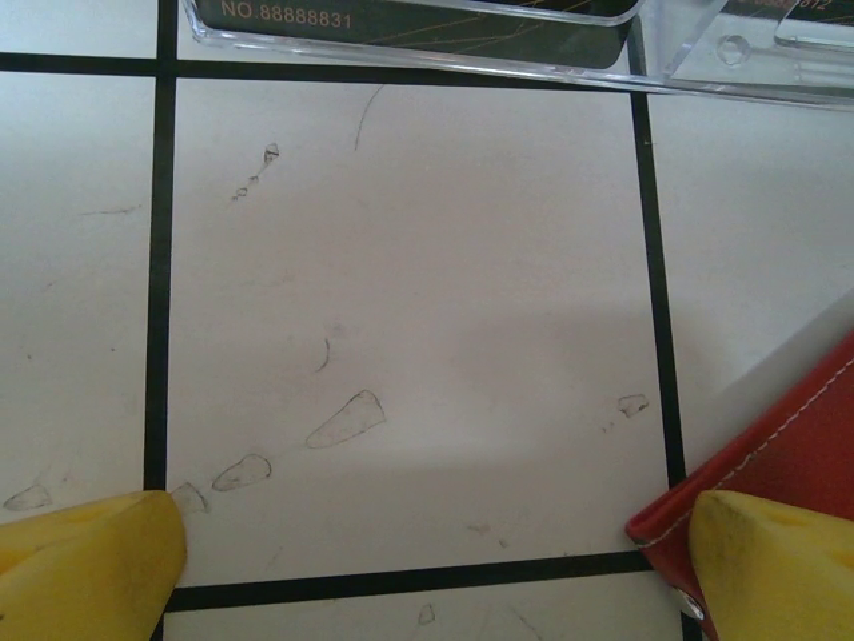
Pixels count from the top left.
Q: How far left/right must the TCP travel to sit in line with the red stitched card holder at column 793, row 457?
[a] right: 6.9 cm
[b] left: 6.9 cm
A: a
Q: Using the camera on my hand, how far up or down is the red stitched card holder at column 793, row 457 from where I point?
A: Up: 0.5 cm.
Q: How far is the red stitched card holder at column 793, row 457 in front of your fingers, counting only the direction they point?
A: 0.9 cm.
